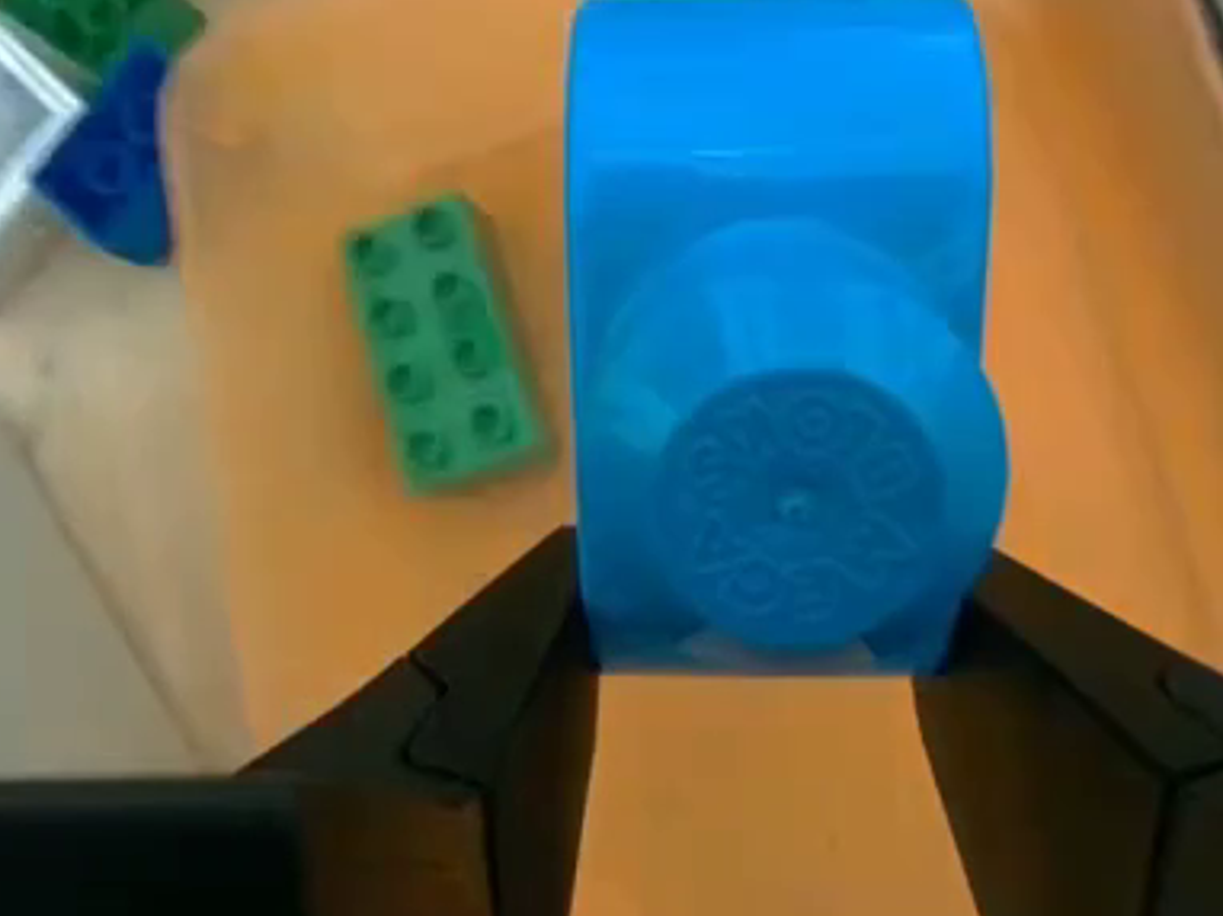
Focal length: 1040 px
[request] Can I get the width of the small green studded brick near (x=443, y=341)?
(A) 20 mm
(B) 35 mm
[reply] (B)
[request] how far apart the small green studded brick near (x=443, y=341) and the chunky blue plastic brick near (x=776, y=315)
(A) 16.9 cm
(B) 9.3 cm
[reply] (A)
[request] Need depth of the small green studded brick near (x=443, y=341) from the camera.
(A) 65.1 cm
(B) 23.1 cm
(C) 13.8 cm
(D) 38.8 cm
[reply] (B)
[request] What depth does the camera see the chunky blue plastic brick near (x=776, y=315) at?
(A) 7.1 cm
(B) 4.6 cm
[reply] (A)
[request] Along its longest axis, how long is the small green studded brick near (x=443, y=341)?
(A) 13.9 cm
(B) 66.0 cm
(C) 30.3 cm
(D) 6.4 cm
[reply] (D)
